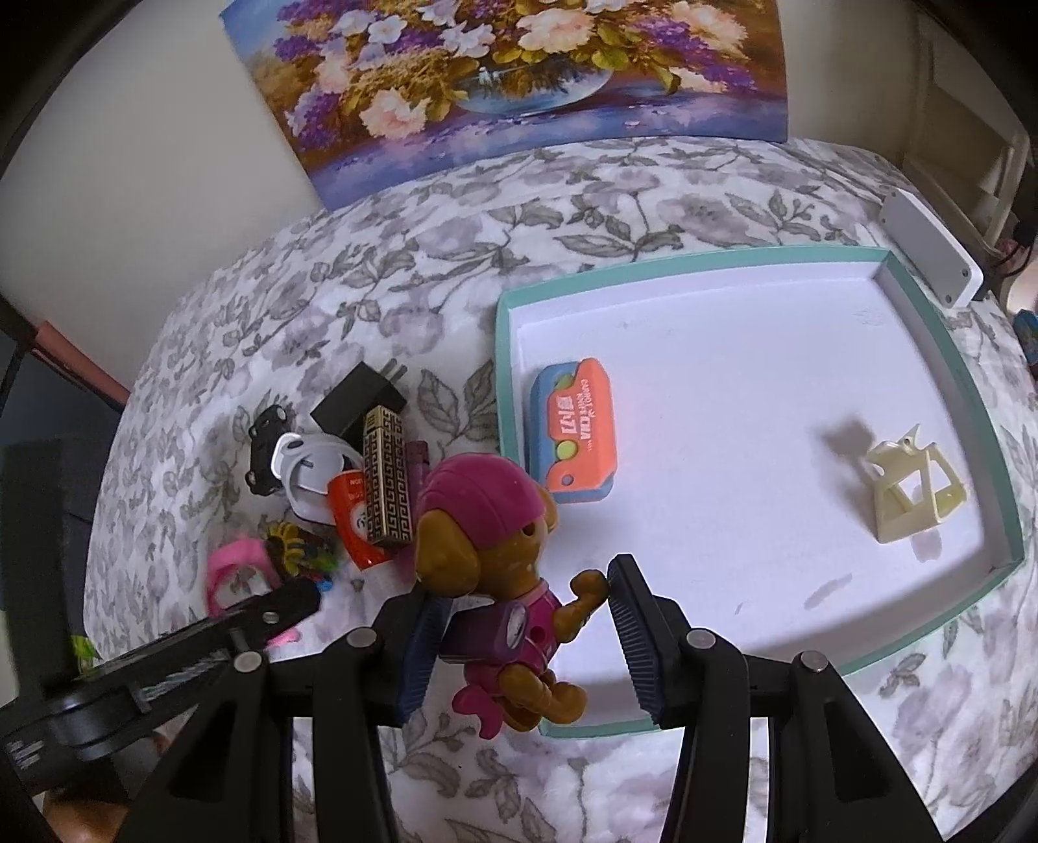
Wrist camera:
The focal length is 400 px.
[request] How wide must the gripper open to fit around the pink cap? Give it in centimetres. No need to be exact.
[reply] 3 centimeters
[request] What distance is the teal-rimmed white tray from the camera at? Give it in centimetres. No need to be exact.
[reply] 21 centimeters
[request] Estimate how far from the lens the pink cap is. Give it in centimetres. No need to be exact.
[reply] 9 centimeters
